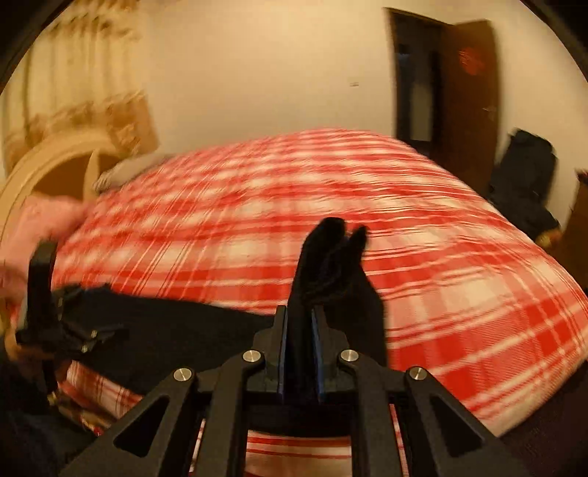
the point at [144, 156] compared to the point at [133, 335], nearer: The point at [133, 335]
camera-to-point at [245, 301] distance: 29.9 centimeters
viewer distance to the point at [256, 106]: 191.8 centimeters
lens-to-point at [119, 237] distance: 51.4 centimeters
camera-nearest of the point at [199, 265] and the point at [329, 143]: The point at [199, 265]
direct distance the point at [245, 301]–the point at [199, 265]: 14.1 centimeters
